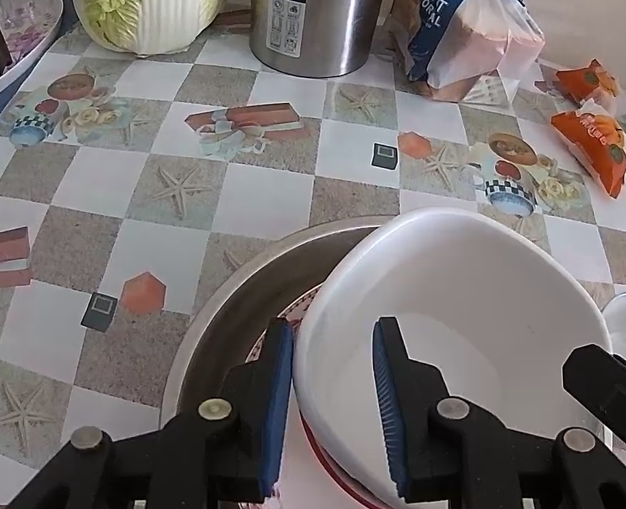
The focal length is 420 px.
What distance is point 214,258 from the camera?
0.895 ft

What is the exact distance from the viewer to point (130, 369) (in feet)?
0.76

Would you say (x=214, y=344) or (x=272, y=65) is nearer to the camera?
(x=214, y=344)

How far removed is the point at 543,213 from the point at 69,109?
1.423ft

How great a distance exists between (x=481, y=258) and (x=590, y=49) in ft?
1.62

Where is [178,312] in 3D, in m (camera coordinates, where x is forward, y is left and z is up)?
(0.252, 0.084, -0.037)

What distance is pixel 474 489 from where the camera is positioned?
0.190 feet

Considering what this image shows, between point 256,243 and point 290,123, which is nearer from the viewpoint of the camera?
point 256,243

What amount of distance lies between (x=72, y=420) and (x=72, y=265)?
0.10 meters

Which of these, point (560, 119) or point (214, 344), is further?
point (560, 119)

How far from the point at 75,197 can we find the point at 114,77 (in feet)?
0.46

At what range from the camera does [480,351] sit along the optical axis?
0.17m

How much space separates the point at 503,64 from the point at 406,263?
0.891 feet

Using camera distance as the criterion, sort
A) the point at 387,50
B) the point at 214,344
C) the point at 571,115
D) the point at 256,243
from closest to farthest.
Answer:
the point at 214,344 → the point at 256,243 → the point at 571,115 → the point at 387,50

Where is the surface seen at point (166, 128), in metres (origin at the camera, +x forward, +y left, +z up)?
(0.322, 0.121, 0.102)

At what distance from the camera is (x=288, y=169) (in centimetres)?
31.4

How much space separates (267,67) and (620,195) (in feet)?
1.27

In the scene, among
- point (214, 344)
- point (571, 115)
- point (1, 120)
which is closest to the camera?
point (214, 344)

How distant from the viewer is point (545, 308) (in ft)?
0.48

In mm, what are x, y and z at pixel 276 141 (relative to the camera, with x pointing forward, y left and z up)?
(325, 29, 89)

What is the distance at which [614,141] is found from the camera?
1.082 feet

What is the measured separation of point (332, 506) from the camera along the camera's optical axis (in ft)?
0.58

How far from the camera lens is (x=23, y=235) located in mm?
260
